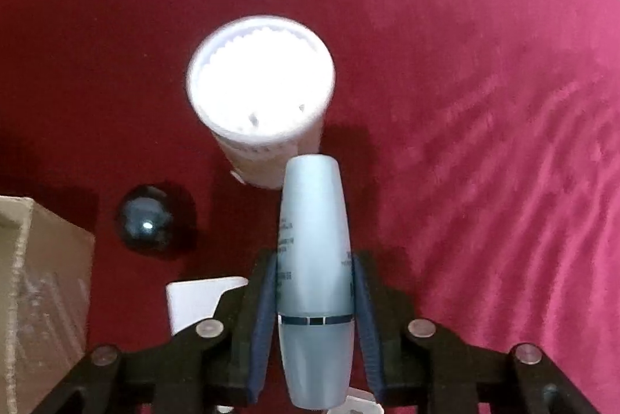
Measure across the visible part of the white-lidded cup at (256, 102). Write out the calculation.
Real size ≈ 5.8 cm
Endpoints: (211, 132), (330, 56)
Apparent size = √((330 - 211)² + (132 - 56)²) = 141 px
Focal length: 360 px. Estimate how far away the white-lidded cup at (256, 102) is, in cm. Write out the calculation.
Distance = focal length × real size / apparent size = 360 × 5.8 / 141 = 14.8 cm
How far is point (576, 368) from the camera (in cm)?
16.7
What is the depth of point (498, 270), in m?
0.19
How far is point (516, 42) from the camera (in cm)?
25.7
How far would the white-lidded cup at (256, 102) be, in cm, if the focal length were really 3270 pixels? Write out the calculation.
Distance = focal length × real size / apparent size = 3270 × 5.8 / 141 = 134.5 cm
